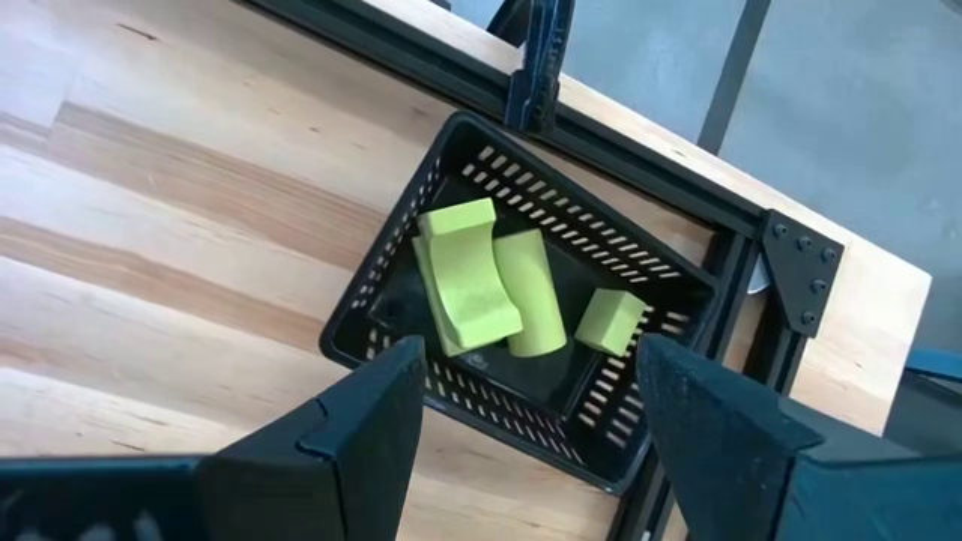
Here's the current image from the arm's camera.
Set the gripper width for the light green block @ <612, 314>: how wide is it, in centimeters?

2.8 cm

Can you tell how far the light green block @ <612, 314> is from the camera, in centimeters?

25.3 cm

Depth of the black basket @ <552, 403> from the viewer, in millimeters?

271 mm

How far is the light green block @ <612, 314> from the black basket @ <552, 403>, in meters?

0.061 m

